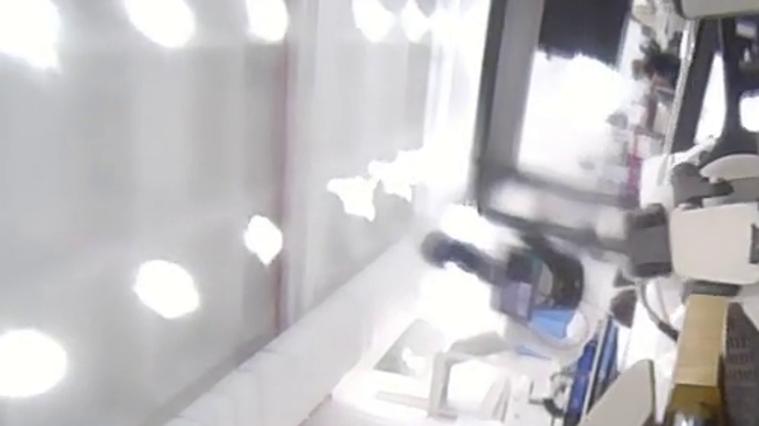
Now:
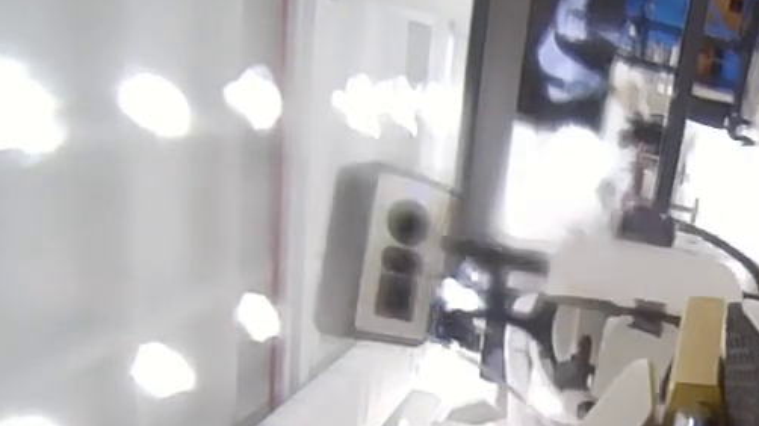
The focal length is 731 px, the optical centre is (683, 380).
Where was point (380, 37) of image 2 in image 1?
out of view
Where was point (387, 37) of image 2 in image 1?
out of view
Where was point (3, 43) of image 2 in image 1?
out of view
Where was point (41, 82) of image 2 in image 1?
out of view
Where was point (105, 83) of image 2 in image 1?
out of view
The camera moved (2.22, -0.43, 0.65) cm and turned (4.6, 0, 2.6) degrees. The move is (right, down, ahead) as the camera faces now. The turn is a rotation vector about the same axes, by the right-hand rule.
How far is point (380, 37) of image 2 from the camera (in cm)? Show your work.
Same point in image 1: out of view, so can't triangulate
Depth by eye ≈ 476.8 cm
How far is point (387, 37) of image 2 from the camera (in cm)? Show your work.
Same point in image 1: out of view, so can't triangulate
Depth by eye ≈ 477.9 cm
